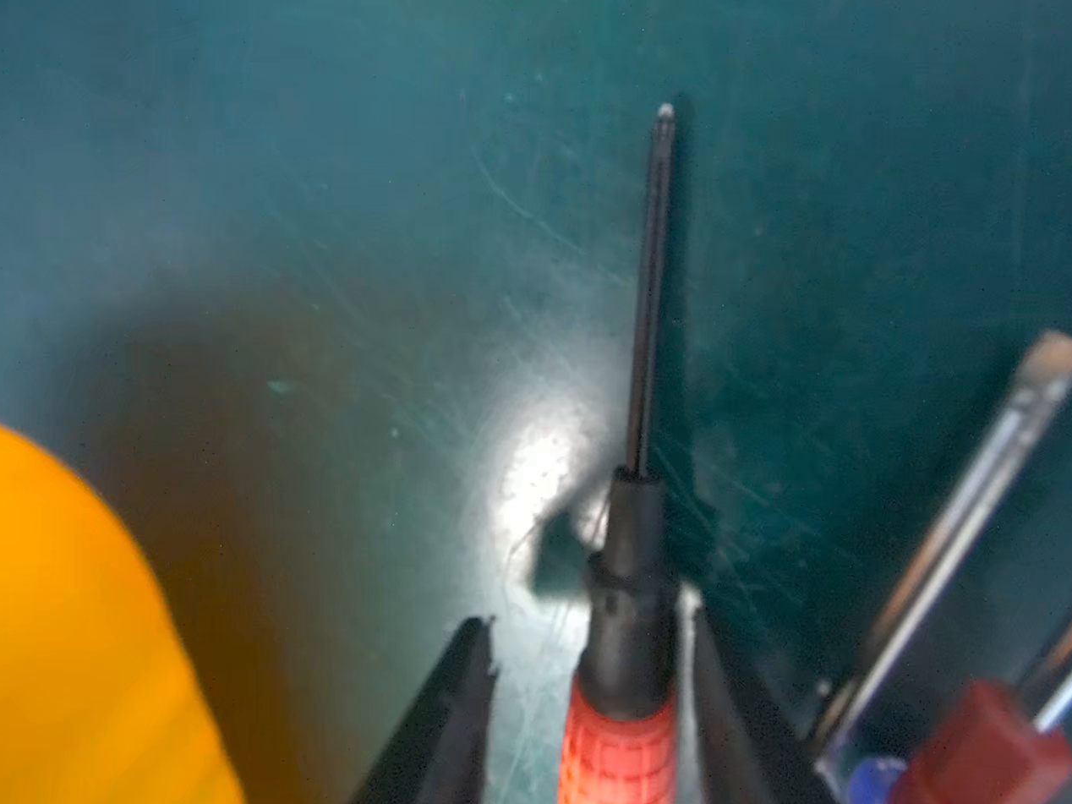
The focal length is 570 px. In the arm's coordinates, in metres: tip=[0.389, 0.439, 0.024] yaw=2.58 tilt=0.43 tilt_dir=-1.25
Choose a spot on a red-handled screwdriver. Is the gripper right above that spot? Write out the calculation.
Red-handled screwdriver: pixel (616, 754)
Spot straight below the gripper: (577, 673)
Gap right in the picture ≈ 0.008 m
Gap up in the picture ≈ -0.005 m
Picture right, in the arm's axes = (cos(yaw), sin(yaw)) = (cos(2.58), sin(2.58)) = (-0.846, 0.533)
Picture up, in the arm's axes = (-sin(yaw), cos(yaw)) = (-0.533, -0.846)
Move = gap right × picture right + gap up × picture up = 0.008 × (-0.846, 0.533) + (-0.005) × (-0.533, -0.846) = (-0.004, 0.008) m
New position = tip + move = (0.389, 0.439) + (-0.004, 0.008) = (0.385, 0.447) m
Distance to move = √((-0.004)² + 0.008²) = 0.009 m
Lined up (within 0.02 m)? 0.009 < 0.02, so yes
